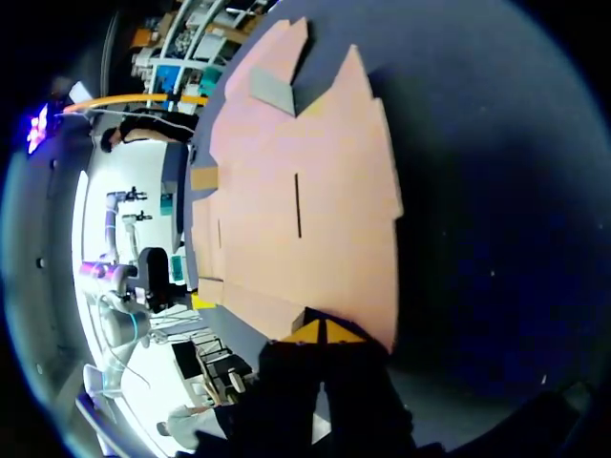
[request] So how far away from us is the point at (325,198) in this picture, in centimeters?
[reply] The depth of the point at (325,198) is 11.1 cm.
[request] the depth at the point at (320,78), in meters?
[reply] The distance from the camera to the point at (320,78) is 0.109 m.
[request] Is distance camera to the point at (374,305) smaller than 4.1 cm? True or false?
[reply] False.
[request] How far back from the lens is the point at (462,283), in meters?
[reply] The estimated depth of the point at (462,283) from the camera is 0.064 m.
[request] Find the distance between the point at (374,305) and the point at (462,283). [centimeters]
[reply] Straight-line distance, the point at (374,305) to the point at (462,283): 4.4 cm.
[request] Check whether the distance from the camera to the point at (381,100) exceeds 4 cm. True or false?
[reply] True.
